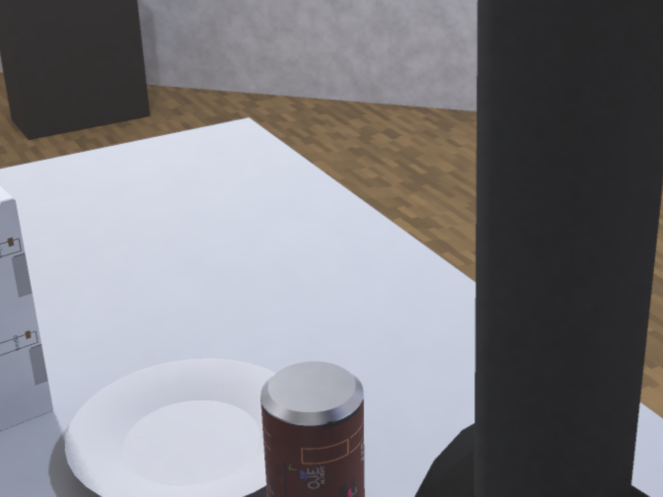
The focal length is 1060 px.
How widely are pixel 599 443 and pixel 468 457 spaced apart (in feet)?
0.24

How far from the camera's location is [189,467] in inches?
27.16

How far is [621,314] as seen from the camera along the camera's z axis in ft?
1.12

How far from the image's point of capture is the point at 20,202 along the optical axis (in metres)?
1.06

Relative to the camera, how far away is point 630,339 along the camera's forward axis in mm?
349

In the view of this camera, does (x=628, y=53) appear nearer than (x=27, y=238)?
Yes

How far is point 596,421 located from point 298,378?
22.0 cm

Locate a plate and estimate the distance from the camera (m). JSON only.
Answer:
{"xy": [173, 432], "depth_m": 0.723}

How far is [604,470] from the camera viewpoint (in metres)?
0.37

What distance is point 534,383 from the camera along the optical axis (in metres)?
0.35

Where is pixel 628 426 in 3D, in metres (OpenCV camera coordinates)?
(0.106, 0.063, 0.372)

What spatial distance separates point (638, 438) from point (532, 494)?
1.181 feet

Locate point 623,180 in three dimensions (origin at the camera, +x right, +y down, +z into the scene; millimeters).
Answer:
(88, -20, 315)

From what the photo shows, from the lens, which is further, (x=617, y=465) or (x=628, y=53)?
(x=617, y=465)

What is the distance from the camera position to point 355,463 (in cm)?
54.8

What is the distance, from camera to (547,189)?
1.042 feet

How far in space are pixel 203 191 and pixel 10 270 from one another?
0.40 metres

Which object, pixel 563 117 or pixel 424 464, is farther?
pixel 424 464
